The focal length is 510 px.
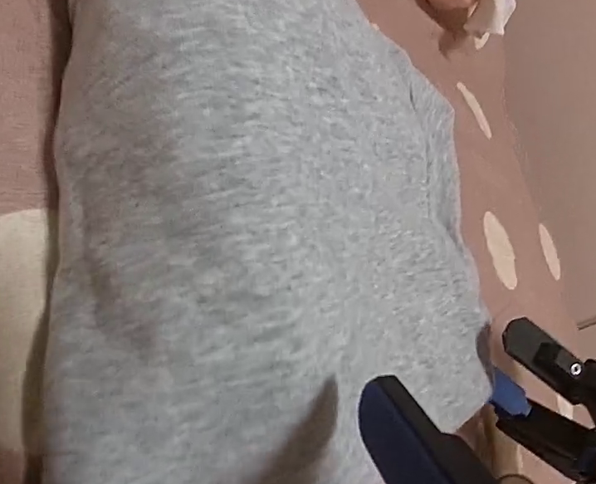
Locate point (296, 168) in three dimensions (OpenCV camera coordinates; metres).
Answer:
(0.000, -0.018, 0.127)

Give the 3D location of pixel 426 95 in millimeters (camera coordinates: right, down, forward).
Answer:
(73, -77, 266)

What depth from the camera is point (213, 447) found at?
0.354 feet

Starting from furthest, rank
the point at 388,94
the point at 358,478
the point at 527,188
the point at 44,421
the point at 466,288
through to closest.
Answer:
1. the point at 527,188
2. the point at 466,288
3. the point at 388,94
4. the point at 358,478
5. the point at 44,421

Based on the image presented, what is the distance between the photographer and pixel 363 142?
0.566 feet

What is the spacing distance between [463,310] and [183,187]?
0.169 m

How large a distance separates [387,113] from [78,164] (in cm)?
12.4

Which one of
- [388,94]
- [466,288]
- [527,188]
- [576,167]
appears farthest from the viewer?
[576,167]

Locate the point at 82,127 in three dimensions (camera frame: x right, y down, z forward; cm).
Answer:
(-5.6, -3.1, 12.4)

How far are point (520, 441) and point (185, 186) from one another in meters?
0.283

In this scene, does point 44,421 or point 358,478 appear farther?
point 358,478

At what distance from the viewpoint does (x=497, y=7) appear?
1.575ft

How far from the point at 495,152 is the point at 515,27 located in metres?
0.740

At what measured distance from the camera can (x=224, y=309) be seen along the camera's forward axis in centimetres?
10.7

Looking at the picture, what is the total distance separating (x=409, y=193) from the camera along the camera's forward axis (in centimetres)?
22.0

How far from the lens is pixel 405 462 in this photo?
3.72 inches

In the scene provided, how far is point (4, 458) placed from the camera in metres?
0.100

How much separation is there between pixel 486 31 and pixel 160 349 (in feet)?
1.746

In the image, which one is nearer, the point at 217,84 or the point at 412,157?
the point at 217,84

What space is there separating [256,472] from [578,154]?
3.559 ft

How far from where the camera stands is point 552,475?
394 mm

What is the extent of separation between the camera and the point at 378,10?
1.366ft

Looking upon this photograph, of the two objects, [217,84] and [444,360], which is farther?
[444,360]
